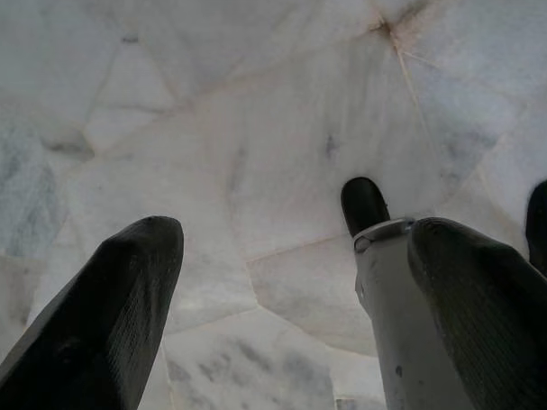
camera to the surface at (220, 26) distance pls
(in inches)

About 26.2 inches from the camera.

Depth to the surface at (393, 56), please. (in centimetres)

Roughly 62.9 centimetres.

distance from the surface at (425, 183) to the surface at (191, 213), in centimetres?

Straight line: 43.1 centimetres.

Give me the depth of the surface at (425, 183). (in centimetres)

63.7 centimetres or so.

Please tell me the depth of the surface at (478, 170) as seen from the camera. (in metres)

Roughly 0.623 metres from the viewpoint.

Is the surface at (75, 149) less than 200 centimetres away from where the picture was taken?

Yes.

